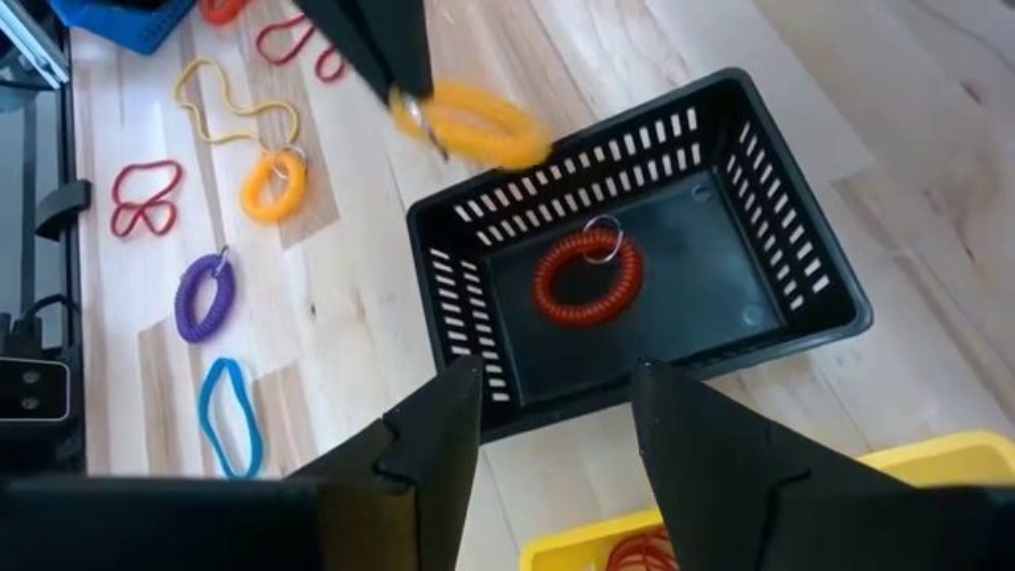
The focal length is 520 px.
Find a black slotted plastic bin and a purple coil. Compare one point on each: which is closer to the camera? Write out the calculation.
Black slotted plastic bin: at (682, 167), depth ~ 24.5 cm
Purple coil: at (213, 267), depth ~ 34.4 cm
Compare the depths: 24.5 < 34.4
Answer: black slotted plastic bin
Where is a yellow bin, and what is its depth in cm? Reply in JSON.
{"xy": [963, 457], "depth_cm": 15.2}
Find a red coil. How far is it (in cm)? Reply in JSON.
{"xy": [590, 243], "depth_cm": 25.4}
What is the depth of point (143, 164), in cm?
40.6
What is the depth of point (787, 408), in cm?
21.4
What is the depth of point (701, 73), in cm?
26.6
